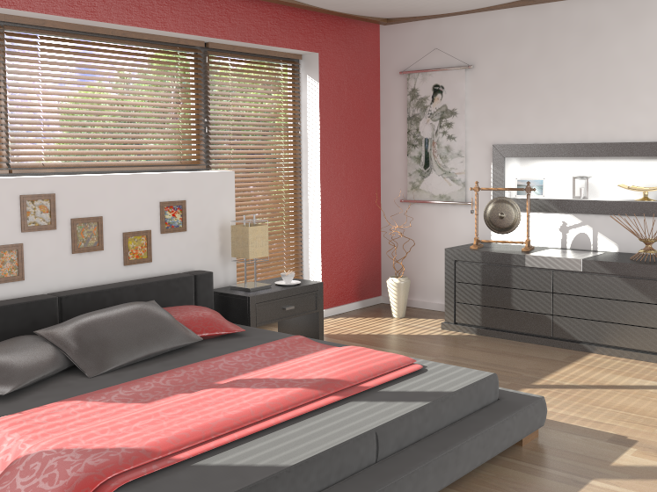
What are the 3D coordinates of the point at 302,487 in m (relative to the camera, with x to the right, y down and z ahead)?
(-0.08, 0.78, 2.57)

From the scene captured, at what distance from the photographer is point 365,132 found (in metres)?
6.56

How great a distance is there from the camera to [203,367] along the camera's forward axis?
357 centimetres

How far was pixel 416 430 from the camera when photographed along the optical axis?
306 centimetres

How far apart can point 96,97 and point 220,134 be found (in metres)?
1.04

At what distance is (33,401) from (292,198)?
10.7 ft

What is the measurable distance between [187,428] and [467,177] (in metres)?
3.99

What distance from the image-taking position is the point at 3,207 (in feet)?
13.5

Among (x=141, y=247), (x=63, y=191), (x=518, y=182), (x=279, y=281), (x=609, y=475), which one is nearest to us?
(x=609, y=475)

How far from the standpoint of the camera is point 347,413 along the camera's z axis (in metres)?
3.04

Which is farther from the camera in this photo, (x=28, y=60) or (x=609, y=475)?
(x=28, y=60)

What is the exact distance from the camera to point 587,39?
5.45m

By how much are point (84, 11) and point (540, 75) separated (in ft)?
10.6

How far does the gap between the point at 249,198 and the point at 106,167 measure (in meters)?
1.23

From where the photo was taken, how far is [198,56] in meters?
5.37

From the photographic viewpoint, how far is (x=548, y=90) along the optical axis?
5.68 meters

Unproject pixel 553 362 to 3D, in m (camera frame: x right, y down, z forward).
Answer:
(1.40, 0.72, 4.86)

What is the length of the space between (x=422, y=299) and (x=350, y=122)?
5.27 feet

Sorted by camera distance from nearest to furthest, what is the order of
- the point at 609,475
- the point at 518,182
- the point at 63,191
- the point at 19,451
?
the point at 19,451 < the point at 609,475 < the point at 63,191 < the point at 518,182

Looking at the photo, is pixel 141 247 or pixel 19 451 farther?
pixel 141 247

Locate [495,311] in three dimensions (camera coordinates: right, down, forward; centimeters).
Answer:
(118, 46, 552)

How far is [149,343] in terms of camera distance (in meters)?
3.86

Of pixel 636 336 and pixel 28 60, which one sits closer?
pixel 28 60
